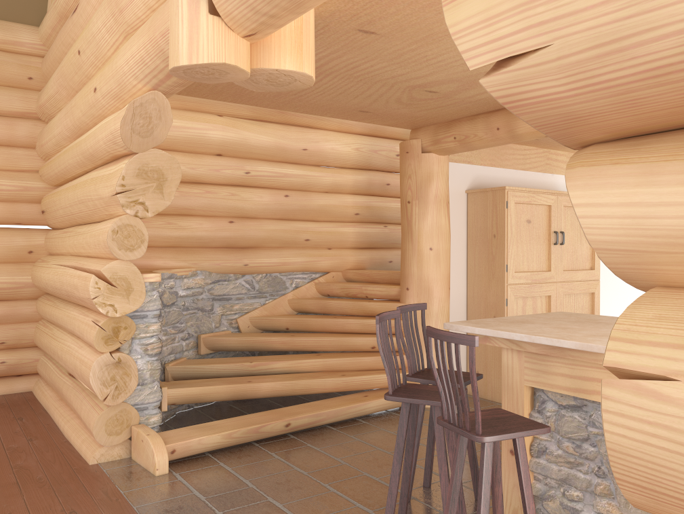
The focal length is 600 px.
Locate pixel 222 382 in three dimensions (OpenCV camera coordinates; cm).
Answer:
(-112, 118, 565)

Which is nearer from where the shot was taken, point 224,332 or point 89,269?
point 89,269

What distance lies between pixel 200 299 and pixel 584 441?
4445 millimetres

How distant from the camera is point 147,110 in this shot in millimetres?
4070

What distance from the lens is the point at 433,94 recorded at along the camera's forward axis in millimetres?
5145

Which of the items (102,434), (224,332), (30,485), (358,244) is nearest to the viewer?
(30,485)

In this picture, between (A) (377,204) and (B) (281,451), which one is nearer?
(B) (281,451)

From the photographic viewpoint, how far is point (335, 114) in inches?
233

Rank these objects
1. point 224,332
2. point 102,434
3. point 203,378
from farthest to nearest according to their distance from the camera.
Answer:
point 224,332 → point 203,378 → point 102,434

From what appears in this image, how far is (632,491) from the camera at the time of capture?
45.3 inches

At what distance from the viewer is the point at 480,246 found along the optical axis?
6939mm

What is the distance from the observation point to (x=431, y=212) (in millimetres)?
6543

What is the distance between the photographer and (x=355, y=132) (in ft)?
25.3

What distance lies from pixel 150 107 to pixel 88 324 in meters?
2.02

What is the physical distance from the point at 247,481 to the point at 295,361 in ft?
6.19

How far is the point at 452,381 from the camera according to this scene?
2862 millimetres

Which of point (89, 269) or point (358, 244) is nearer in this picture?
point (89, 269)

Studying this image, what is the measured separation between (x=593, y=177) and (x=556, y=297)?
6.21 m

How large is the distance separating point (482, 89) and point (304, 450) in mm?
3381

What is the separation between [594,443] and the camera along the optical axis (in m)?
3.12

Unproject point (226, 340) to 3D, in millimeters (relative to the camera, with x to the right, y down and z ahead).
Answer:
(-1244, 900, 6489)

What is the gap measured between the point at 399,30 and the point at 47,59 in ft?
16.2

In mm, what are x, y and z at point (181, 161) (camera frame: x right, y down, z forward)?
(-1703, -1013, 6371)
